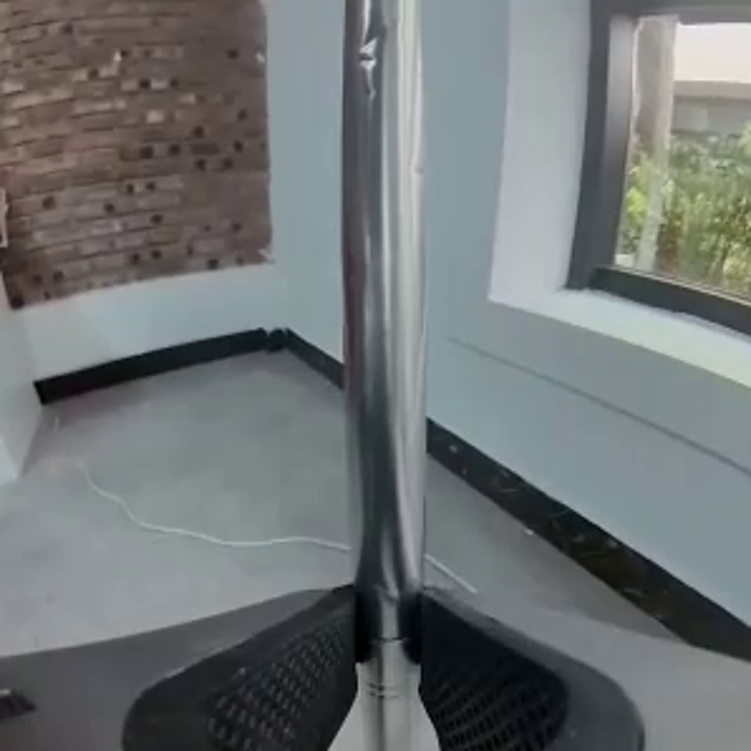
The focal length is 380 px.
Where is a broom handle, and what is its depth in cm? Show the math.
Pixel: (384, 316)
Edge pixels: (343, 347), (422, 347)
Size in the image = 422 − 343 = 79 px
True size ≈ 2.0 cm
Distance = focal length × true size ÷ size in the image = 380 × 2.0 ÷ 79 = 9.6 cm
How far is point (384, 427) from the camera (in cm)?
9.8
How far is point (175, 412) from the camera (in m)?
1.023
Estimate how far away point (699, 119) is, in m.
0.480
